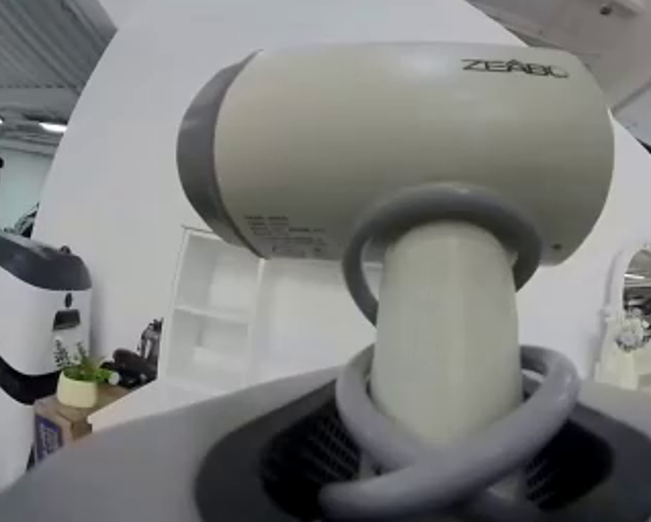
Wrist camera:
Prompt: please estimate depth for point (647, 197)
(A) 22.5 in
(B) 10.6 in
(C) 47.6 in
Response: (C)

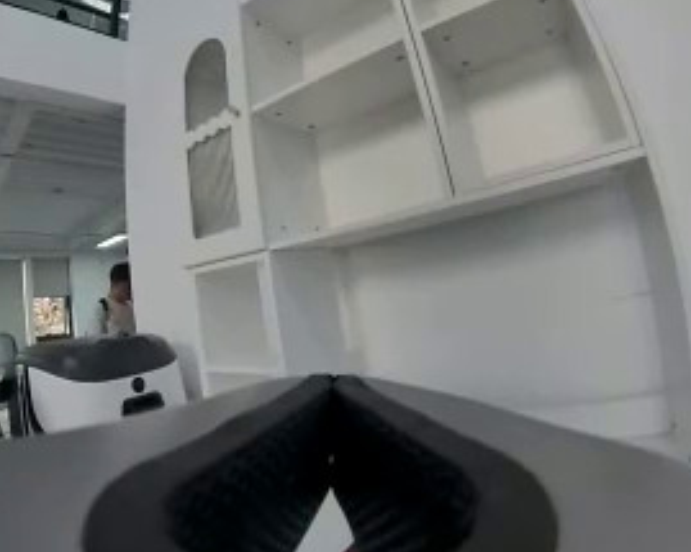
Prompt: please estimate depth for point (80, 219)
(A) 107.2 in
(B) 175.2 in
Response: (B)

